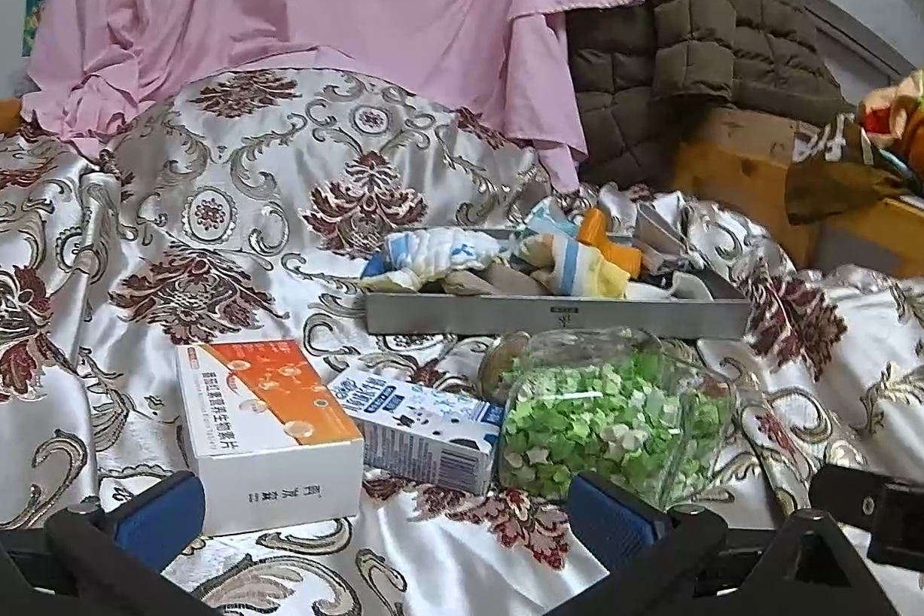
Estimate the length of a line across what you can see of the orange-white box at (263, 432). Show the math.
True size: about 7.6 cm
Edge pixels: (189, 443), (352, 420)
Size in the image = sqrt((352 - 189)^2 + (443 - 420)^2) = 165 px
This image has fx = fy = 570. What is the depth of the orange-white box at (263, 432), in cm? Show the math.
Depth = focal length * true size / size in the image = 570 * 7.6 / 165 = 26.3 cm
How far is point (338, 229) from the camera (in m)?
0.695
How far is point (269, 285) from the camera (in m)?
0.556
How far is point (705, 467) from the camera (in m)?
0.298
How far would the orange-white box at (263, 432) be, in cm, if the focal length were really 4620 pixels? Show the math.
Depth = focal length * true size / size in the image = 4620 * 7.6 / 165 = 212.8 cm
